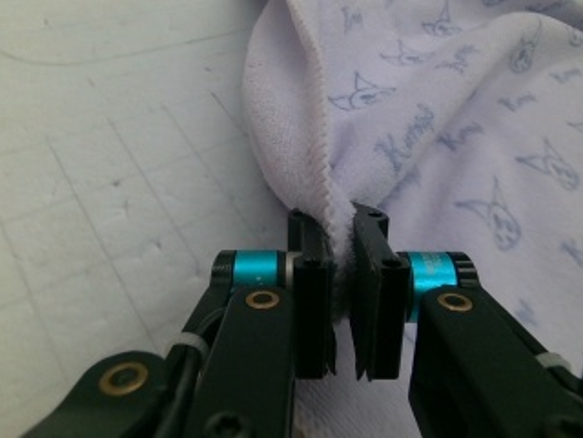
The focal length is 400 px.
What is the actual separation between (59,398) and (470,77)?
0.191 metres

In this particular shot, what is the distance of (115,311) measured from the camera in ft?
0.333

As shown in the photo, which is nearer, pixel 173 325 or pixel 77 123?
pixel 173 325

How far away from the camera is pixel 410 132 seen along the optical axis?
0.144 metres

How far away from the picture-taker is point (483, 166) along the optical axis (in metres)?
0.159

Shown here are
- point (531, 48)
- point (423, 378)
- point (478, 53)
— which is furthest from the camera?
point (531, 48)

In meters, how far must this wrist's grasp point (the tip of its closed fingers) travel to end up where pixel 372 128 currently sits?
0.052

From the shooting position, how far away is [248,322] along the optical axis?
64 millimetres

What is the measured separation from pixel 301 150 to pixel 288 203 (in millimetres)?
14

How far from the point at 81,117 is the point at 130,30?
2.12 inches

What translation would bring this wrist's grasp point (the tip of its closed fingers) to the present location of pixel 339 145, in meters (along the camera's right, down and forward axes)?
(0.006, -0.033, 0.021)

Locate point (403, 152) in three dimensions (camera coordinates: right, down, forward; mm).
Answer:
(39, -23, 136)

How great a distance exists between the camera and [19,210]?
11.1 cm

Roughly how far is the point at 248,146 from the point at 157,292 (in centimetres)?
6.1

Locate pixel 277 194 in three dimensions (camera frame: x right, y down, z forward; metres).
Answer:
(-0.004, -0.007, 0.121)

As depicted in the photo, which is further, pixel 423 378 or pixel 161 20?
pixel 161 20

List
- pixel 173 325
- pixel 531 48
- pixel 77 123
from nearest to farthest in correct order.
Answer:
pixel 173 325 → pixel 77 123 → pixel 531 48

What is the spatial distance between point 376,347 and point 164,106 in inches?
4.44

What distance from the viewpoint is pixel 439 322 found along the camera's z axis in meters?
0.065

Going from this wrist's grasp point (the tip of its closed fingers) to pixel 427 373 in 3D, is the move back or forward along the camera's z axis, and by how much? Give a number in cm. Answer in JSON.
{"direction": "back", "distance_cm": 4.5}

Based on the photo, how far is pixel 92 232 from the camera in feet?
0.367

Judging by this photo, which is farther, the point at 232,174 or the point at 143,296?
the point at 232,174

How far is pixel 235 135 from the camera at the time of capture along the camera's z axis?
0.470 ft

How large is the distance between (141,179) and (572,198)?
0.171m

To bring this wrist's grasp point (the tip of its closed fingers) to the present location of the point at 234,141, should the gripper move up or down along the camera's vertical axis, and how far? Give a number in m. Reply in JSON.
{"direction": "up", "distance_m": 0.035}

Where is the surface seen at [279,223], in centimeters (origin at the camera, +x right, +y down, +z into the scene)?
(-0.4, 0.1, 12.7)

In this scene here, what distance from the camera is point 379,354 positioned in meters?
0.078
